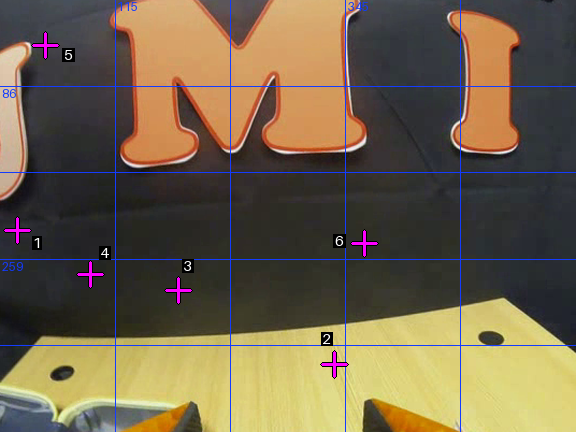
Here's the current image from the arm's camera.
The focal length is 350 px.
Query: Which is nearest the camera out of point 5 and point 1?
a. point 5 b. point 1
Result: a. point 5
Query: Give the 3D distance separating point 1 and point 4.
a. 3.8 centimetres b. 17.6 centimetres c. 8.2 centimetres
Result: b. 17.6 centimetres
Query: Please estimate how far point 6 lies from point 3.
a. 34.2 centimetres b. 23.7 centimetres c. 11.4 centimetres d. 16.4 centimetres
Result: a. 34.2 centimetres
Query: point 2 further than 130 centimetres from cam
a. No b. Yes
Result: a. No
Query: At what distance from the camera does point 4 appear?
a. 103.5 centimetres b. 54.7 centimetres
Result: b. 54.7 centimetres
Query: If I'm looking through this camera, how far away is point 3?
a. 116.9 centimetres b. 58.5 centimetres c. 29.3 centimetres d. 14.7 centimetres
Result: b. 58.5 centimetres
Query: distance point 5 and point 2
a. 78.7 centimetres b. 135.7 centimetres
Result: a. 78.7 centimetres
